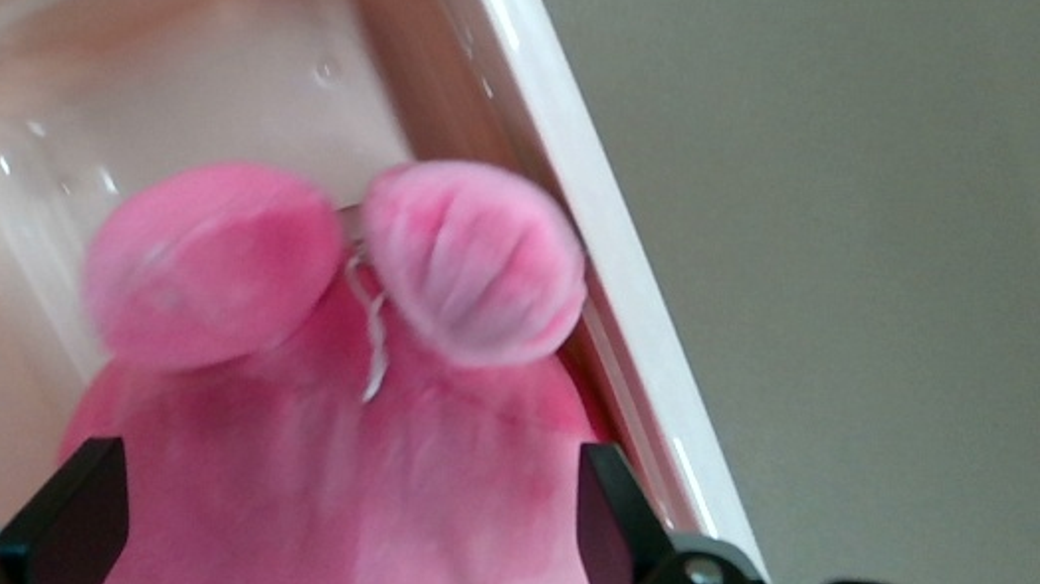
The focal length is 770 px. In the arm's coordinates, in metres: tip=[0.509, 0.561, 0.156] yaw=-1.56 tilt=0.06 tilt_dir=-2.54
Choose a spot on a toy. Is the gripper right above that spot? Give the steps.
Toy: pixel (349, 517)
Spot straight below the gripper: (362, 409)
Offset right in the image ≈ -0.003 m
Offset up in the image ≈ -0.025 m
Image right, in the arm's axes = (cos(yaw), sin(yaw)) = (cos(-1.56), sin(-1.56)) = (0.011, -1.000)
Image up, in the arm's axes = (-sin(yaw), cos(yaw)) = (1.000, 0.011)
Move = offset right · image right + offset up · image up = -0.003 · (0.011, -1.000) + (-0.025) · (1.000, 0.011) = (-0.025, 0.003) m
New position = tip + move = (0.509, 0.561) + (-0.025, 0.003) = (0.484, 0.564) m
Distance to move = √((-0.025)² + 0.003²) = 0.025 m
Lined up (within 0.02 m)? 0.025 ≥ 0.02, so no
